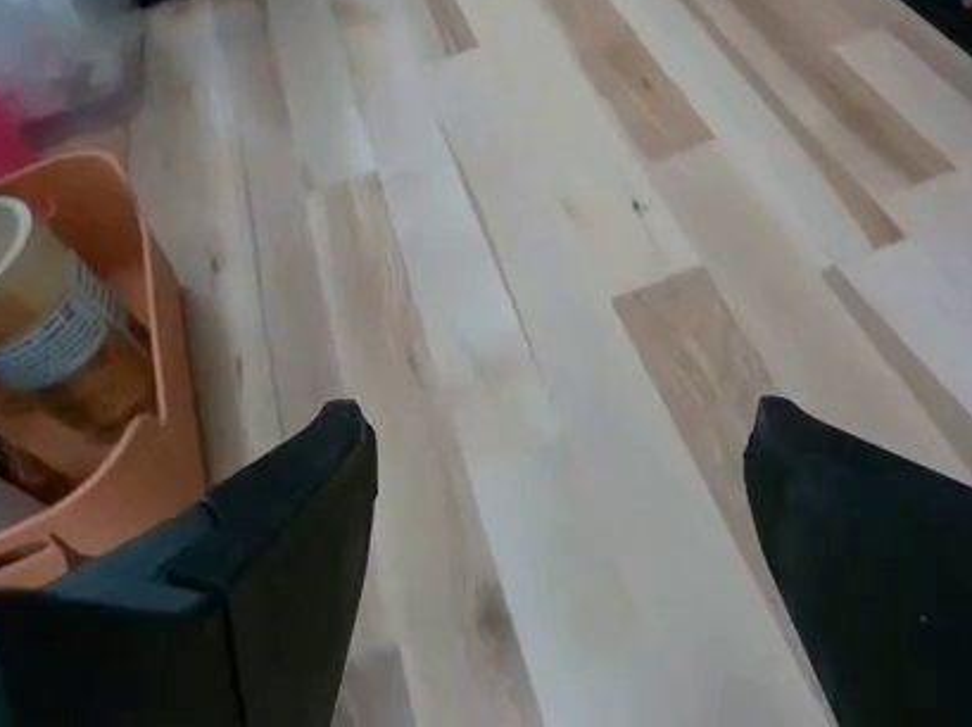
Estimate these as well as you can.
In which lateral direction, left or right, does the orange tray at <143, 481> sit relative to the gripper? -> To reach the orange tray at <143, 481>, the hand has to go left.
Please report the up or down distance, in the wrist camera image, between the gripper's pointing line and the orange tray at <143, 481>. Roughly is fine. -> In the eye-in-hand camera, the up/down gap between the gripper's aim and the orange tray at <143, 481> is 0.11 meters down.
